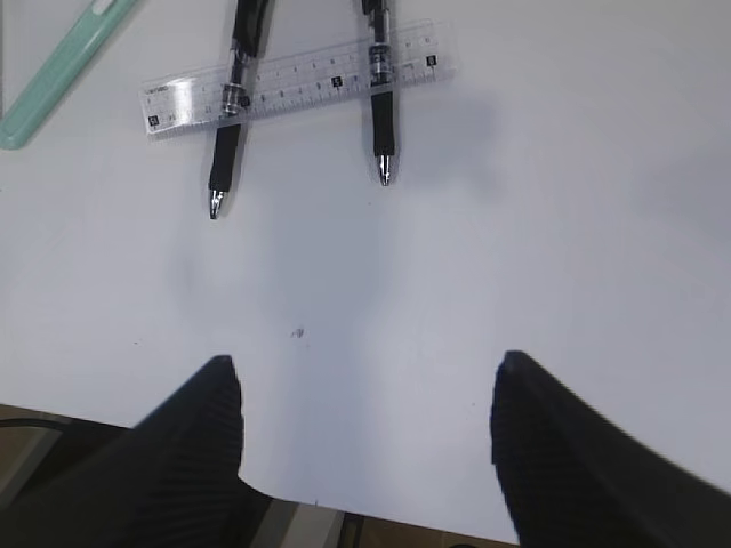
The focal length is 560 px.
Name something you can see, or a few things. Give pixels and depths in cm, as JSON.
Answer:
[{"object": "ruler", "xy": [297, 79], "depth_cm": 29.6}]

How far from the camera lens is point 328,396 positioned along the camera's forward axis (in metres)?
0.318

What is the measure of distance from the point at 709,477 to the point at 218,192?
12.17 inches

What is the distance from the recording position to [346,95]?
294mm

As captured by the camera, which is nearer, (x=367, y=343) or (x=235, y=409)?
(x=235, y=409)

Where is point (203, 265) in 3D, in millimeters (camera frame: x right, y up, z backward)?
(-93, -7, -316)

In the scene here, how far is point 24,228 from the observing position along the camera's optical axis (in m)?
0.322

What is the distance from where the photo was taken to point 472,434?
0.314m

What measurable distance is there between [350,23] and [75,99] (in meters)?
0.158

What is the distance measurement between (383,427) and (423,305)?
74 mm

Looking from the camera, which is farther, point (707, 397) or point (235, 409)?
point (707, 397)

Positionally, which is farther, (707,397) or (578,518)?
(707,397)

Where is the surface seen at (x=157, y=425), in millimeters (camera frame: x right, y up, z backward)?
(-32, -26, -87)

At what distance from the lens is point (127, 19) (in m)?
0.309

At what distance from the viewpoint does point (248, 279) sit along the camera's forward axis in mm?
315

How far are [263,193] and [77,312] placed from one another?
0.422 feet

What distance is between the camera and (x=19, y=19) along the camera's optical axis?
12.30 inches

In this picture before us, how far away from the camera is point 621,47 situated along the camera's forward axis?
293 mm
